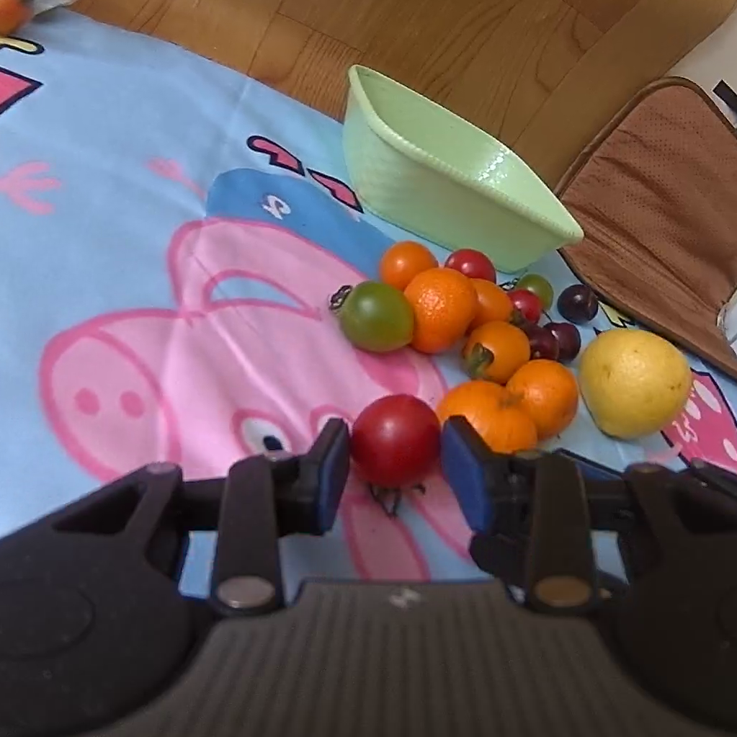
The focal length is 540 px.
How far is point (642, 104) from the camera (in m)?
0.488
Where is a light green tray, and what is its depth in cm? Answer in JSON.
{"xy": [424, 167], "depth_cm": 29.2}
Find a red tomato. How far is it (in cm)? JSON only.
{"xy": [396, 430], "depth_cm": 15.4}
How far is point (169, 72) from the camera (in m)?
0.315
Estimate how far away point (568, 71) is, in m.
0.469
